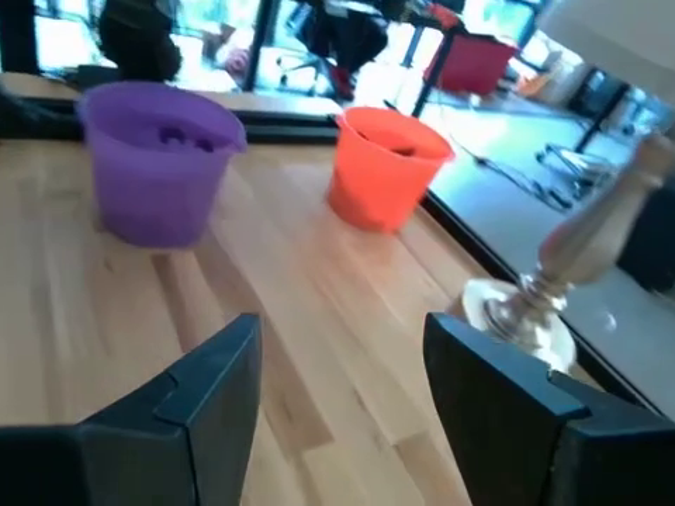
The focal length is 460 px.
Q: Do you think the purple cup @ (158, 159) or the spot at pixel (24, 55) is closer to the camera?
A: The purple cup @ (158, 159), it seems.
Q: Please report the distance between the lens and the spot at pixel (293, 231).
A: I'd estimate 54.4 cm.
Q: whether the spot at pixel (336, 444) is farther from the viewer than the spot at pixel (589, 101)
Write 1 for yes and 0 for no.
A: 0
